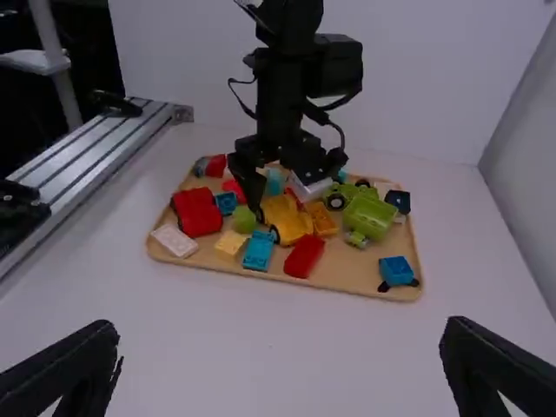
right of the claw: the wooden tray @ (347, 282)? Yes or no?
yes
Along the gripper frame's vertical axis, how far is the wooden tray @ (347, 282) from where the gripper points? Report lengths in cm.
20.5 cm down
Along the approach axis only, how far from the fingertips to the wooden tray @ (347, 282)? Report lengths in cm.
29.2 cm
